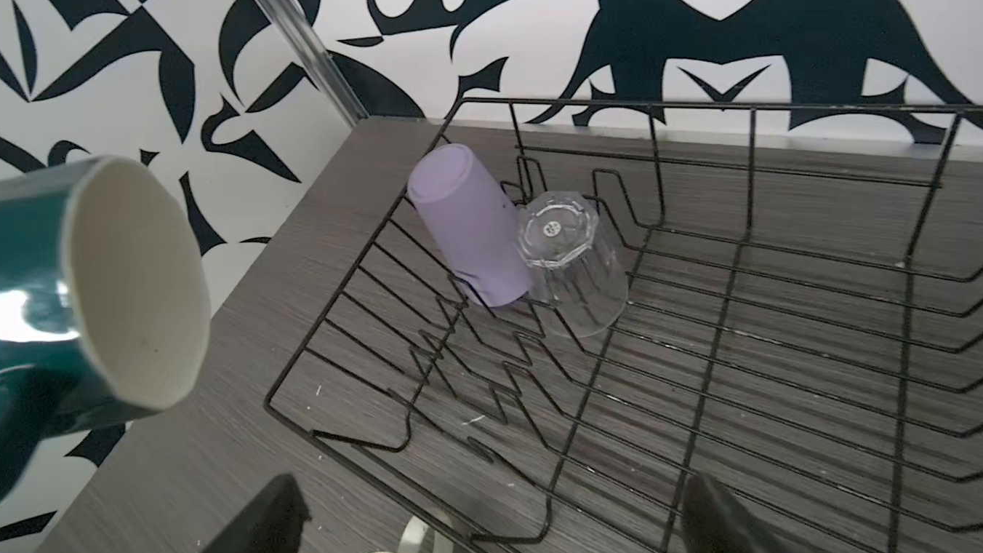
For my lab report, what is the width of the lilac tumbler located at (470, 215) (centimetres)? I'd say 6.9cm.
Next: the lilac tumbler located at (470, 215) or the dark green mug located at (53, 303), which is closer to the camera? That would be the dark green mug.
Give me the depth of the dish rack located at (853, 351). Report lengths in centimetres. 34.6cm.
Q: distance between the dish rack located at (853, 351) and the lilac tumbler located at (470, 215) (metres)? Roughly 0.293m.
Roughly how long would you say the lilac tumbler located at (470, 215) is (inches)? 5.7in, roughly.
